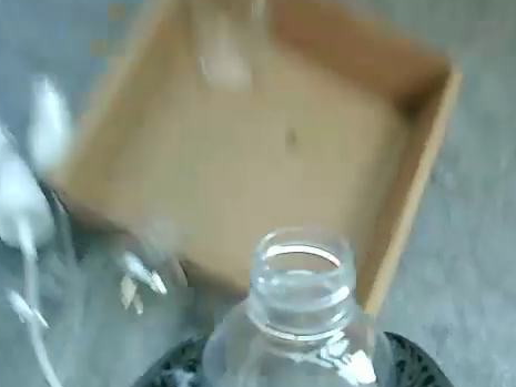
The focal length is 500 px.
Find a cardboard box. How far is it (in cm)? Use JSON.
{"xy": [331, 143], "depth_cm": 28.8}
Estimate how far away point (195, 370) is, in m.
0.102
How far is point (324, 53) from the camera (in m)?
0.295
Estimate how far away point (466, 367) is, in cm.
26.9
